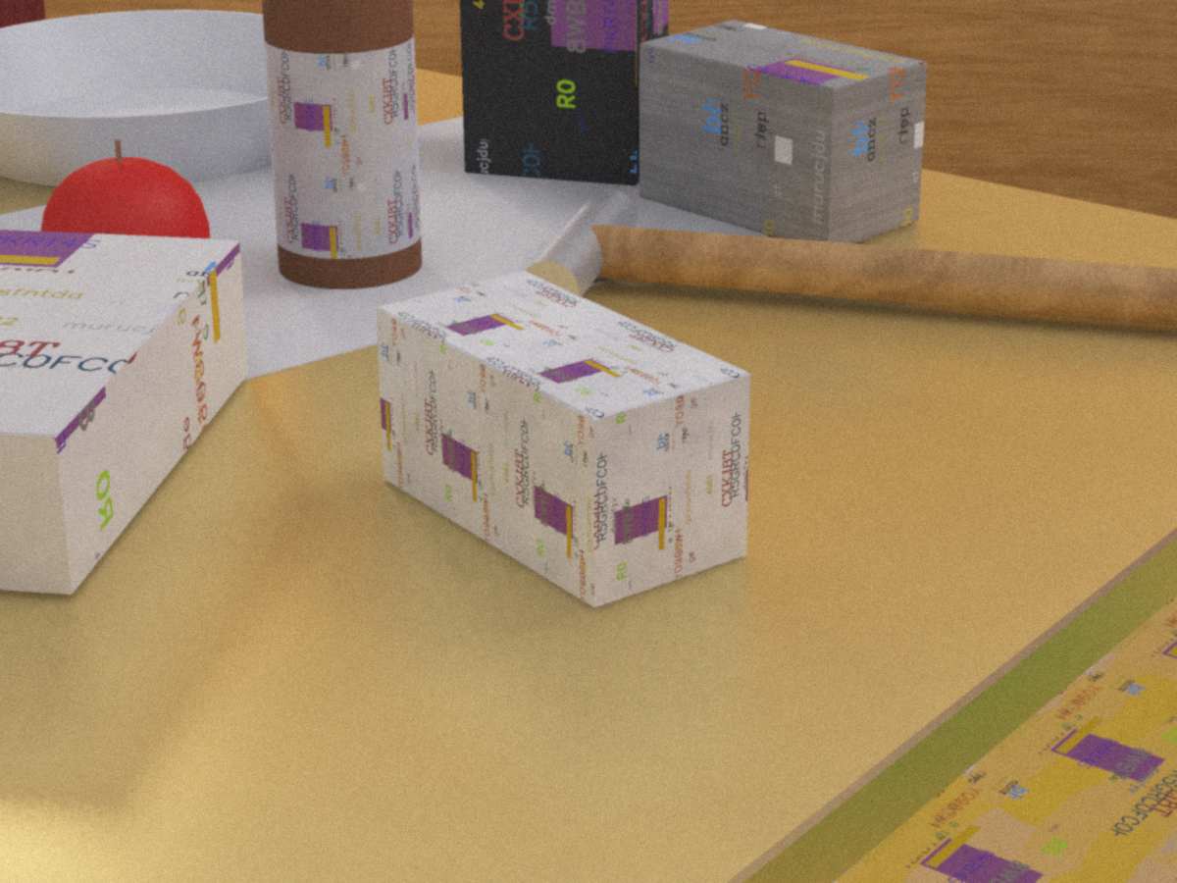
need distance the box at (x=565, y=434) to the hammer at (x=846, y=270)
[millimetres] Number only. 307
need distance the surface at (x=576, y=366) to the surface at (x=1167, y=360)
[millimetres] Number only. 315
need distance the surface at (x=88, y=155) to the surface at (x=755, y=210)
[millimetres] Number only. 346
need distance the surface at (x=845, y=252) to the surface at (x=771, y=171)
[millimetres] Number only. 100
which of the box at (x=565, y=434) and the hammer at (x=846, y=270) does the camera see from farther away hammer
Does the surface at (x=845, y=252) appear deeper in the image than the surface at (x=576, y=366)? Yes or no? yes
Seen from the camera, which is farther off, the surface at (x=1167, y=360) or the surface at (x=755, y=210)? surface at (x=755, y=210)
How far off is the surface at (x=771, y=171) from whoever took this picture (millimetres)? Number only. 1135
